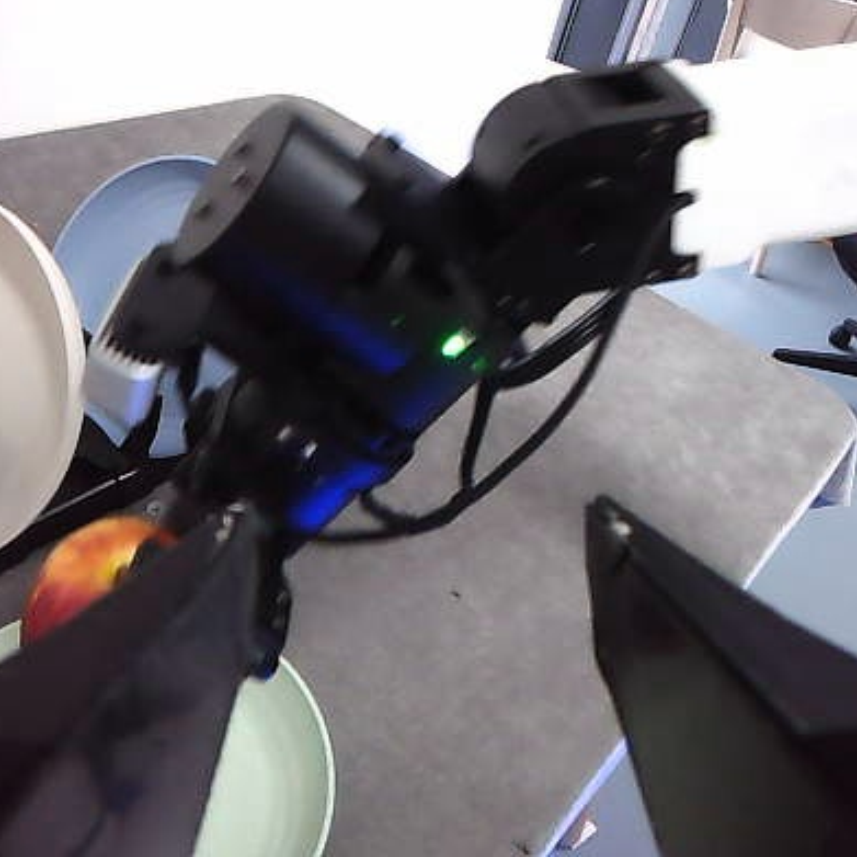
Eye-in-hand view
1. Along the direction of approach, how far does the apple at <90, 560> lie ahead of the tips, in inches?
~8.2 inches
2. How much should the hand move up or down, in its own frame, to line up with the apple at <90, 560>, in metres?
down by 0.142 metres
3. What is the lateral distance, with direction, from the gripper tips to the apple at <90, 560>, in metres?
left by 0.125 metres
